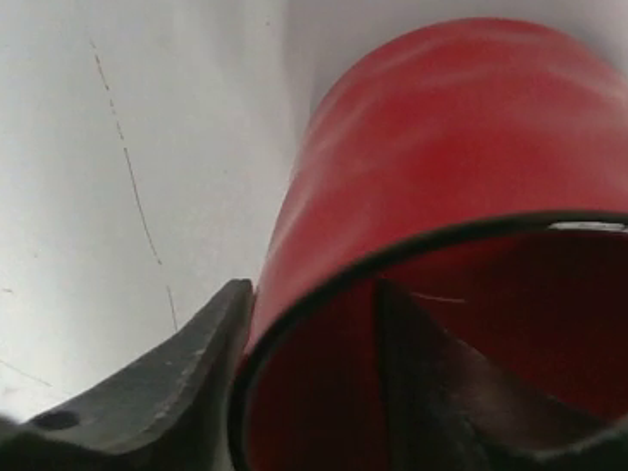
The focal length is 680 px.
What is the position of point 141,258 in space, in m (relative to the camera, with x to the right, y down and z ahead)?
(-0.050, 0.007, 0.195)

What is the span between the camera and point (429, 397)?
8.3cm

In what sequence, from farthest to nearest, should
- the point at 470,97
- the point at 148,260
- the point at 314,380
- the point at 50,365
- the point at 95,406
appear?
1. the point at 50,365
2. the point at 148,260
3. the point at 314,380
4. the point at 470,97
5. the point at 95,406

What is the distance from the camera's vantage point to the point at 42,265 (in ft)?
0.656

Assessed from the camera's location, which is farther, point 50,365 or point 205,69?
point 50,365

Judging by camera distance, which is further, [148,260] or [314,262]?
[148,260]

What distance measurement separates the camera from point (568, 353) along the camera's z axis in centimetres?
15.3

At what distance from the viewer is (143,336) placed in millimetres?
213

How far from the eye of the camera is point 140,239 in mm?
191

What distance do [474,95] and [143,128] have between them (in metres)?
0.092

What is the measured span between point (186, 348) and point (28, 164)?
0.103 m

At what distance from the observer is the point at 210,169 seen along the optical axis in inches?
6.90

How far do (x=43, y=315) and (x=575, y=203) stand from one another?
179 millimetres

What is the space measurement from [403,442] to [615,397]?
63 millimetres

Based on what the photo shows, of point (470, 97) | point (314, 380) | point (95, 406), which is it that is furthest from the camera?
point (314, 380)

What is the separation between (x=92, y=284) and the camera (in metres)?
0.203

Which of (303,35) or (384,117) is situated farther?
(303,35)

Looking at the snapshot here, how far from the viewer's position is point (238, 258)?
0.630ft

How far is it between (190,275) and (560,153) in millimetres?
131

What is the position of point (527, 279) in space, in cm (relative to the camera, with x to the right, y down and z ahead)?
(5.5, 1.1, 17.2)

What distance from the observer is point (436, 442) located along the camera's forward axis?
0.068m

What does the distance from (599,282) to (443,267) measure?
40mm

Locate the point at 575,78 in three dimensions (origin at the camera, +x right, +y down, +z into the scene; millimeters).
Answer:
(46, -28, 118)
